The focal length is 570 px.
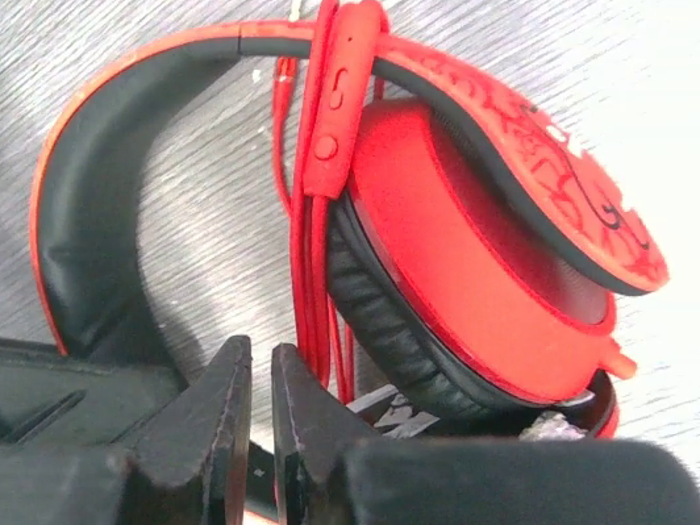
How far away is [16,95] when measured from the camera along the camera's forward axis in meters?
0.214

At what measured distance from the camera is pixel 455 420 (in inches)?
5.47

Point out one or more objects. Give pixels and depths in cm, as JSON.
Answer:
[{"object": "ear cup", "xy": [471, 241], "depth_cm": 12.5}]

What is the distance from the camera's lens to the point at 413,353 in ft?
0.432

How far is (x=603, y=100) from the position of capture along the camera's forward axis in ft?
0.595

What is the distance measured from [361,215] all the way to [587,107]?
93 mm

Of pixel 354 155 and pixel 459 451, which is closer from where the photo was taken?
pixel 459 451

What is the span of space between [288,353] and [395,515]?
9.9 centimetres

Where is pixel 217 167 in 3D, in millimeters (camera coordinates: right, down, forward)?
(-49, -35, 205)

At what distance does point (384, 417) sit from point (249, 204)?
9.2 cm

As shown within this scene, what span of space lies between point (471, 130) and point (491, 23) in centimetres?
7.3

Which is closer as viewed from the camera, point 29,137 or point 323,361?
point 323,361

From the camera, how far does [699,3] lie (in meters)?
0.172

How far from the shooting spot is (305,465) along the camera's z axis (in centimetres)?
6.9

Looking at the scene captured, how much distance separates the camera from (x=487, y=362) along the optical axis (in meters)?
0.130

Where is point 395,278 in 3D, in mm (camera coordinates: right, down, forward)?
(10, 4, 128)

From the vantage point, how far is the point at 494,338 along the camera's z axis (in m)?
0.129

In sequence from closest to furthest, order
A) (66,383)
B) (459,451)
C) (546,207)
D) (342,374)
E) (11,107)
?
1. (459,451)
2. (546,207)
3. (66,383)
4. (342,374)
5. (11,107)
